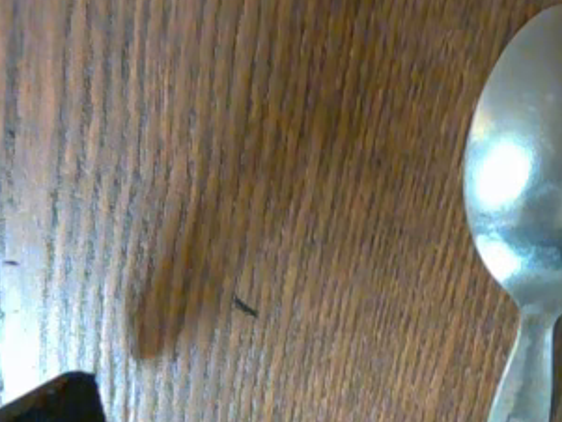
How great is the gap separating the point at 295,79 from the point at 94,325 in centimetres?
5.5

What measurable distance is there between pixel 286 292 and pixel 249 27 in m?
0.04

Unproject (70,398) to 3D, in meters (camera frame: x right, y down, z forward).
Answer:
(-0.029, 0.027, 0.094)

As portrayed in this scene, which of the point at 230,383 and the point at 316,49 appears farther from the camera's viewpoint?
the point at 230,383

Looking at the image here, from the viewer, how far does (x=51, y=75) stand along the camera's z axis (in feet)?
0.32

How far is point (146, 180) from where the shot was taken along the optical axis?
4.01 inches

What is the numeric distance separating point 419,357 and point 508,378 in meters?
0.02

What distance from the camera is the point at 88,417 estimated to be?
100 mm

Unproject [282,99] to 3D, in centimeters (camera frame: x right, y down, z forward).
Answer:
(0.1, -1.7, 9.6)

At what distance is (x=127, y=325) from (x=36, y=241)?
0.02 meters

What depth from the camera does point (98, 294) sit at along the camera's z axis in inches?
4.31

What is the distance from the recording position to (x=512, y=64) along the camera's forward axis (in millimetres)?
87

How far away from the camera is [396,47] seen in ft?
0.30

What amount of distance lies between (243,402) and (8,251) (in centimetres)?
4.8

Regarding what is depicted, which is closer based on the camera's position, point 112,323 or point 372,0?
point 372,0

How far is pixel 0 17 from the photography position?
94 millimetres

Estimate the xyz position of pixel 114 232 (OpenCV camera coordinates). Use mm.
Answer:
(-26, 3, 105)

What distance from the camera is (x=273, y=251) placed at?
0.10m

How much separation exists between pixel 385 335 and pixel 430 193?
0.03 m

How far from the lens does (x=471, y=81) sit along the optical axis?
0.09 metres
